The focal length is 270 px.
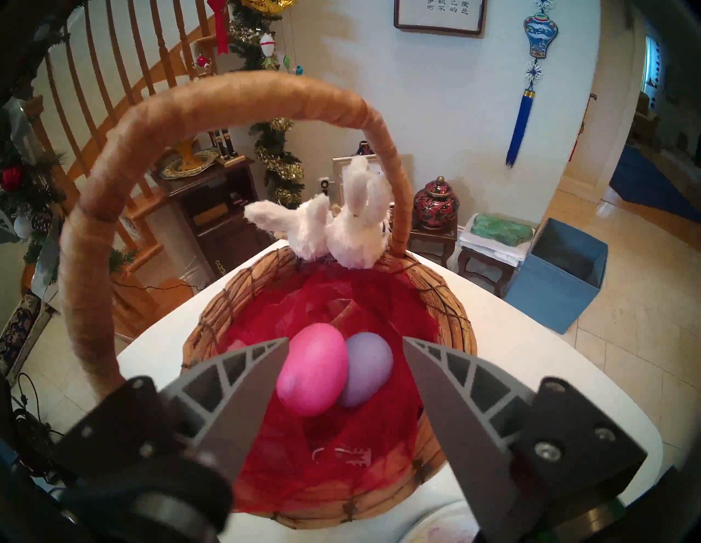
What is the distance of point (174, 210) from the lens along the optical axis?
1.17m

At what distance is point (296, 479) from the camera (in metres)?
0.14

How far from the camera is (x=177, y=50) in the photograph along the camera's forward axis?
882 mm

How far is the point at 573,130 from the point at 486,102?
386 mm

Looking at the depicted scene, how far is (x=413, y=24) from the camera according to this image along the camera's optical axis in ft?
3.03

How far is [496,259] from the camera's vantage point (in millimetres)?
1149

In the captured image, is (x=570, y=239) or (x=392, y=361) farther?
(x=570, y=239)

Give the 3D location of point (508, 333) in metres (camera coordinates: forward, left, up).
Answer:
(0.321, -0.207, -0.083)

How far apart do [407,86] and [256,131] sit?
2.312 ft

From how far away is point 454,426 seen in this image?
0.08 m

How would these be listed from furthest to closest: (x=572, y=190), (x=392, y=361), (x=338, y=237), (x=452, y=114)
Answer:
(x=572, y=190) → (x=452, y=114) → (x=338, y=237) → (x=392, y=361)

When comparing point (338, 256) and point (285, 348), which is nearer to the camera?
point (285, 348)

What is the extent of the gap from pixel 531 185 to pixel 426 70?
0.71 m

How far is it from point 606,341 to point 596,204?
1527 millimetres

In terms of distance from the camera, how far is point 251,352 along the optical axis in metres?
0.09

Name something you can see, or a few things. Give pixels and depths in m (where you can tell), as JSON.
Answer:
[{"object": "purple egg", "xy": [365, 369], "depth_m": 0.164}, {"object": "blue box", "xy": [565, 272]}]

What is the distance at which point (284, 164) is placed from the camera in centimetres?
115.4

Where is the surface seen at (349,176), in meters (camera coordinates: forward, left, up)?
(0.184, -0.003, 0.064)
